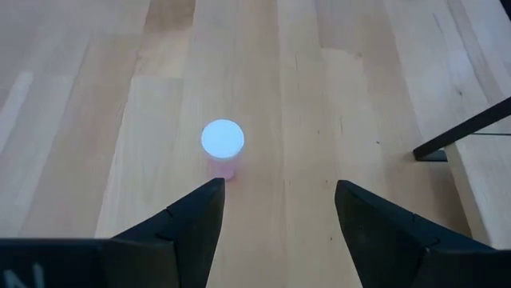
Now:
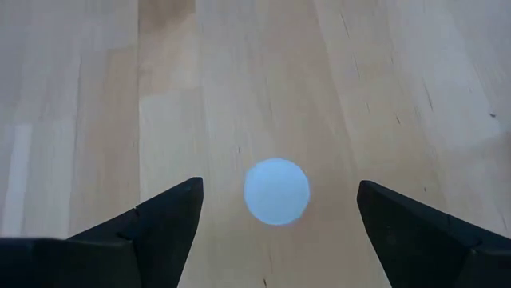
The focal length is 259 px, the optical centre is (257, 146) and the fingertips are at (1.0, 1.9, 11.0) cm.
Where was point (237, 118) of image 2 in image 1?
[206, 111]
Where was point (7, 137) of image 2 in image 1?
[7, 80]
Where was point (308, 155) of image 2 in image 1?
[252, 147]
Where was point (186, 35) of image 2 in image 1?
[182, 40]
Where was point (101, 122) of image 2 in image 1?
[96, 86]
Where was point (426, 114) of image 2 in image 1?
[337, 133]
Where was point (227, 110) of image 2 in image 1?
[200, 102]
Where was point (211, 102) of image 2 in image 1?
[189, 93]
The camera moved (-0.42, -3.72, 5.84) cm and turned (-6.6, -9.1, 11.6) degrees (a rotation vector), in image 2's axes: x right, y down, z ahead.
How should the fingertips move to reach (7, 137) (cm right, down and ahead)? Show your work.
Match in image 1: (7, 80)
Lens distortion: small
Without the rotation = (7, 80) rotated by (6.6, 9.1, -11.6) degrees = (62, 101)
Shift in x = 62 - 7 = 55 px
Pixels from centre = 62 - 257 = -195 px
Depth = (focal length × move right - pixels from centre × move ahead) / shift = (259 × (-0.42) - (-195) × 5.84) / 55 = (-108.78 - (-1138.8)) / 55 = 1030.02 / 55 = 18.7 cm
Right of the camera ≈ -18.3 cm
Down from the camera ≈ -0.7 cm
Offset = (right, down, depth) - fingertips = (-18.3, -0.7, 18.7) - (1.0, 1.9, 11.0) = (-19.3, -2.6, 7.7) cm
Between the fingers? no
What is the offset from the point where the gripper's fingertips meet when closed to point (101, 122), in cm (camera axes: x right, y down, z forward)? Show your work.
Match in image 1: (96, 86)
Lens distortion: small
Without the rotation = (96, 86) rotated by (6.6, 9.1, -11.6) degrees = (134, 88)
Shift in y = 88 - 122 = -34 px
Pixels from centre = 88 - 146 = -58 px
Depth = (focal length × move down - pixels from centre × move ahead) / shift = (259 × (-3.72) - (-58) × 5.84) / (-34) = (-963.48 - (-338.72)) / (-34) = -624.76 / (-34) = 18.4 cm
Right of the camera ≈ -11.2 cm
Down from the camera ≈ -1.8 cm
Offset = (right, down, depth) - fingertips = (-11.2, -1.8, 18.4) - (1.0, 1.9, 11.0) = (-12.2, -3.7, 7.4) cm
Between the fingers? no
